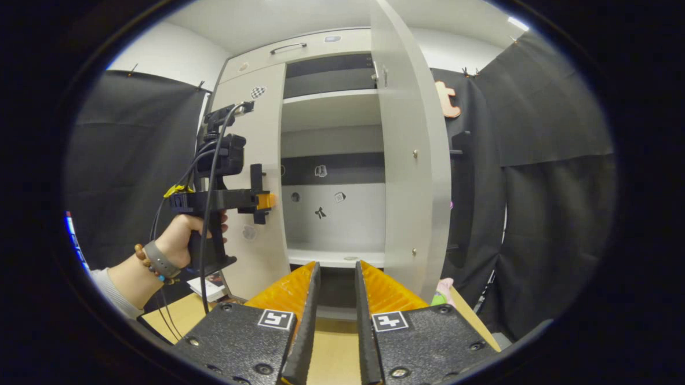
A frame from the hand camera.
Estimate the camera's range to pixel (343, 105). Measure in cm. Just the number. 42.5
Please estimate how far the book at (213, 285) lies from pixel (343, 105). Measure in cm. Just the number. 90.6
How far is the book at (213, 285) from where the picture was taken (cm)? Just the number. 55.7
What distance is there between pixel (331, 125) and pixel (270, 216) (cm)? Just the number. 39.5
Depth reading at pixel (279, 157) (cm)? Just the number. 39.7
